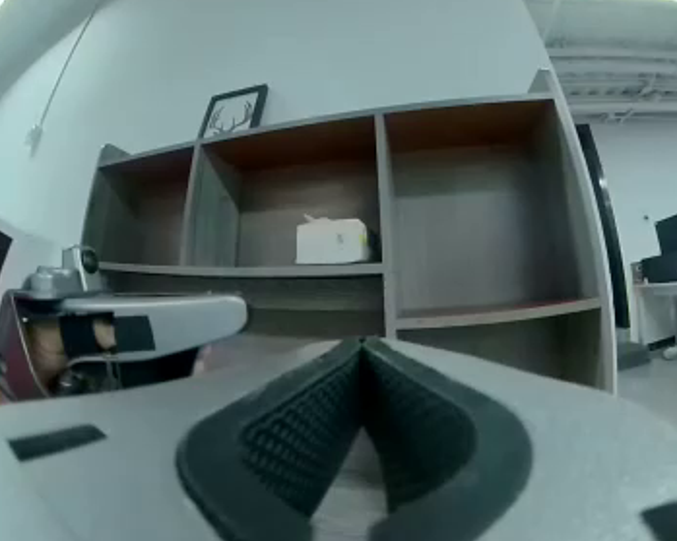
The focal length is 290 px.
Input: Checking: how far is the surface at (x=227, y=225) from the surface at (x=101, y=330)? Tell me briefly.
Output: Approximately 425 mm.
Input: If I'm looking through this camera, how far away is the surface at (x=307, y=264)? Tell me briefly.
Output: It's 380 mm away.
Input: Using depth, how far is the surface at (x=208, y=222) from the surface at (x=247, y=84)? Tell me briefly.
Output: My estimate is 377 mm.
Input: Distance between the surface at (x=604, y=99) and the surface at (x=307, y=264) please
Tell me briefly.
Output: It's about 3882 mm.
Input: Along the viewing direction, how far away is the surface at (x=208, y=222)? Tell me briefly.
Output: The surface at (x=208, y=222) sits about 478 mm away.
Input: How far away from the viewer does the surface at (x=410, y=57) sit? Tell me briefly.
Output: Looks like 485 mm.
